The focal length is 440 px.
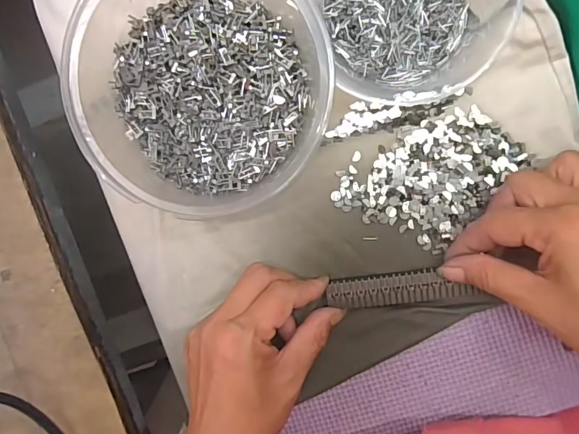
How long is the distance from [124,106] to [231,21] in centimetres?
8.0

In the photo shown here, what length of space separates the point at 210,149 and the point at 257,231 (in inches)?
2.95

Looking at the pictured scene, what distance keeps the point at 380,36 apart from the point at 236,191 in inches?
5.19

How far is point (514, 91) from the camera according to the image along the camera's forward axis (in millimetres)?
274

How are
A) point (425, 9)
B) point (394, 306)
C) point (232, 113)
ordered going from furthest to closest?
point (394, 306) > point (425, 9) > point (232, 113)

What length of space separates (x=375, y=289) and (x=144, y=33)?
8.28 inches

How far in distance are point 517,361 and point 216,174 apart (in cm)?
23.0

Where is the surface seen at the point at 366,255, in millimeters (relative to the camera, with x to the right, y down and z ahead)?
(50, 25, 291)

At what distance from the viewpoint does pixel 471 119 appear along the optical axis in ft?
0.903

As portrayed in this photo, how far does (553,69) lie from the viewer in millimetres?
266

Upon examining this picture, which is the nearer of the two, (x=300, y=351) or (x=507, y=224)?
(x=507, y=224)

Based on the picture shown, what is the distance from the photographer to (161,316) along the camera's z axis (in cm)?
31.0

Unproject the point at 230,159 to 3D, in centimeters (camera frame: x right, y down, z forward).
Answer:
(-3.3, -3.2, 23.8)

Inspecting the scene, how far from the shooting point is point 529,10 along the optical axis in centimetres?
25.4

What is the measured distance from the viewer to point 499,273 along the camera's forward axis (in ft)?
0.811

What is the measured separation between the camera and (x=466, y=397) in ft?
0.989

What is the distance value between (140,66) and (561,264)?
0.798ft

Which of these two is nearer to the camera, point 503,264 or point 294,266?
point 503,264

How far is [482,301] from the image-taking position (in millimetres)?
281

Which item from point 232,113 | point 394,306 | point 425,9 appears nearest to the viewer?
point 232,113

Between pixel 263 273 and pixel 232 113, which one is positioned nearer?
pixel 232 113

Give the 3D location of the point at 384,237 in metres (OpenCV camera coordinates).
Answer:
(0.062, 0.013, 0.289)

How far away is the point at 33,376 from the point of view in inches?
11.30
